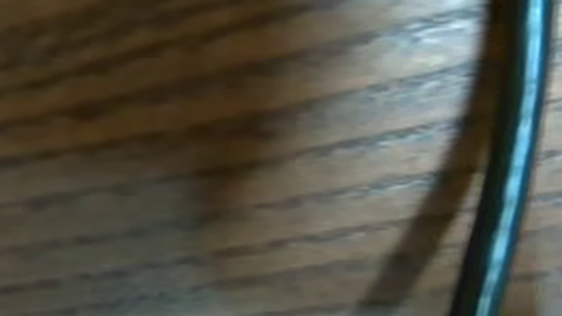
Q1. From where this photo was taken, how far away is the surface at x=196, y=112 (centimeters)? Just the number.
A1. 7.8

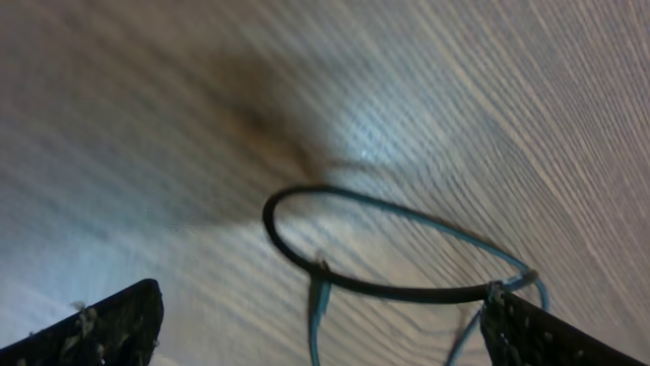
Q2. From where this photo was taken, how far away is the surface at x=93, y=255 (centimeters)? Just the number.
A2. 14.6

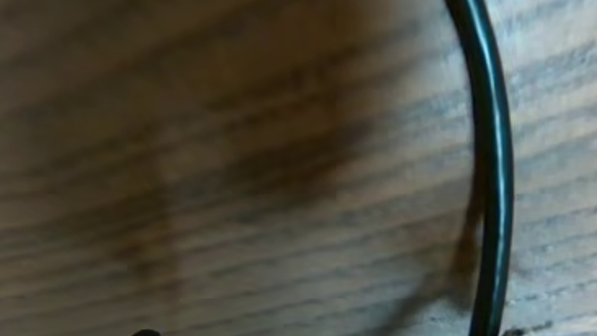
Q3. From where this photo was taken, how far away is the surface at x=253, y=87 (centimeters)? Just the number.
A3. 8.9

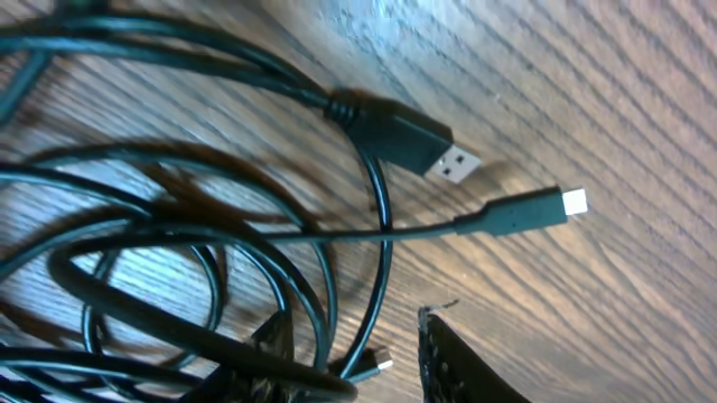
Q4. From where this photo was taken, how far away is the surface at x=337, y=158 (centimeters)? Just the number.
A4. 12.3

